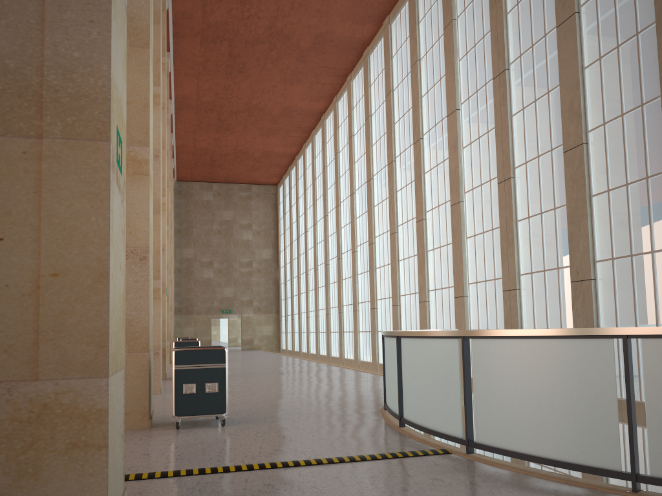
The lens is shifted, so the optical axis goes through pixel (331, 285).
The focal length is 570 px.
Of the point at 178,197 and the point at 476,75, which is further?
the point at 178,197

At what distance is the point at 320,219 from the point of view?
42.5 m

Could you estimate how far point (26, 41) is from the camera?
497 cm

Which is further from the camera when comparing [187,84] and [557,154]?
[187,84]

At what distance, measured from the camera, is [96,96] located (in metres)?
5.05

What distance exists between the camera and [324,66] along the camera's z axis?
3364cm

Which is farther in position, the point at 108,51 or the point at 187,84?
the point at 187,84

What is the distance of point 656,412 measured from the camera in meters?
5.97

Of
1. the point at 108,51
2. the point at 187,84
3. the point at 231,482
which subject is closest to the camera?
the point at 108,51

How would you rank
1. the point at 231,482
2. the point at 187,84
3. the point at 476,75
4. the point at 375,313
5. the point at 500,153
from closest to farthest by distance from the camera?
the point at 231,482
the point at 500,153
the point at 476,75
the point at 375,313
the point at 187,84

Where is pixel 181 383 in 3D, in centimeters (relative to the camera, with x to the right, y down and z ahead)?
(-285, 187, 1093)

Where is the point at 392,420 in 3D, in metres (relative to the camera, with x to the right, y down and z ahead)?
(1.21, 2.65, 11.17)

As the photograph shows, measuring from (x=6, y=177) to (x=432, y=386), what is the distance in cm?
655

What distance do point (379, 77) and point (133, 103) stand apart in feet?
68.6

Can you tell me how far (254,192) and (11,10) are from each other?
55.7m

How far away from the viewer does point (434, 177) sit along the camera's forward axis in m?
23.6

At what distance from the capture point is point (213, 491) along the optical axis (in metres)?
6.57

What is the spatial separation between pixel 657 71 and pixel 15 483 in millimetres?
14038

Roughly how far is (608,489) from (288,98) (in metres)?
35.7

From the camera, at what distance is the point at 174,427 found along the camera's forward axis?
11.2 metres

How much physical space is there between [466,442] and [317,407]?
598 cm

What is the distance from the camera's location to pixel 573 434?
6.64m

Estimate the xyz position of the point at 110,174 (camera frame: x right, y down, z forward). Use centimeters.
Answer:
(-194, -97, 503)
